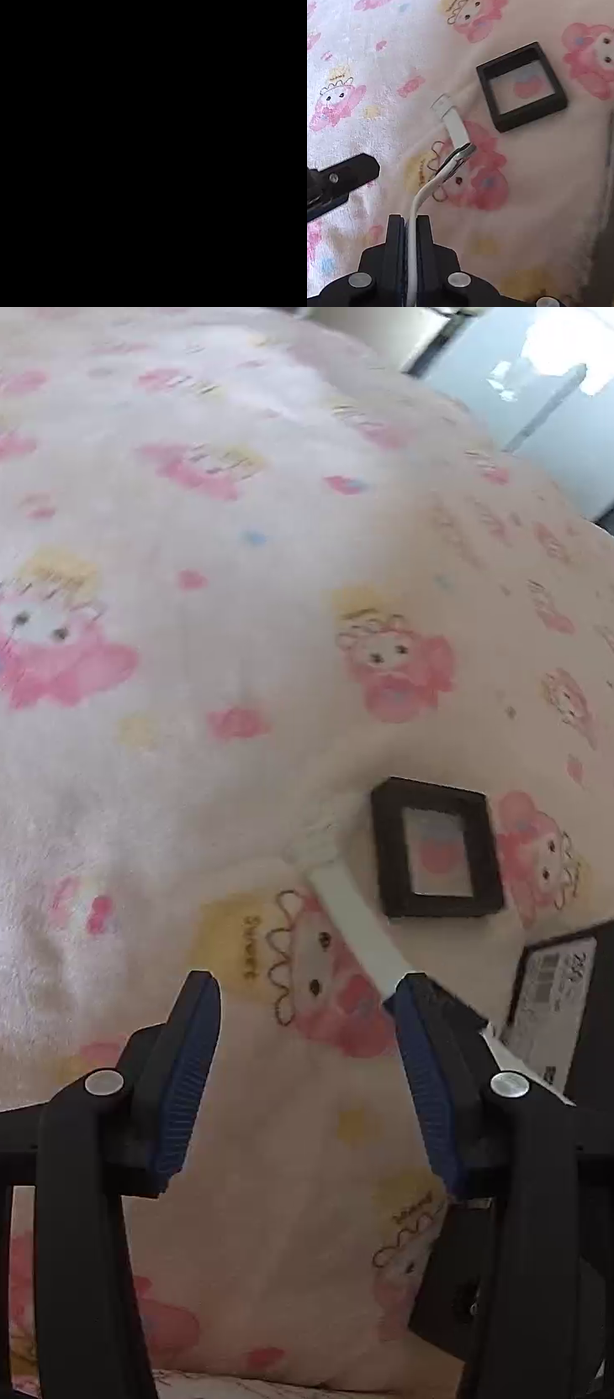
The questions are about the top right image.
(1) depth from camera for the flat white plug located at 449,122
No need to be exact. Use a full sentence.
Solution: The image puts the flat white plug located at 449,122 at a depth of 28 centimeters.
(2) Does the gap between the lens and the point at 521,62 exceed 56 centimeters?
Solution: No.
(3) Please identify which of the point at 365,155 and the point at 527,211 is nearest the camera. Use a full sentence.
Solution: Of the point at 365,155 and the point at 527,211, the lower depth value goes to the point at 365,155.
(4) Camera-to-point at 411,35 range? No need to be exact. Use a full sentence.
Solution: Seen from the camera, the point at 411,35 lies at a depth of 35 centimeters.
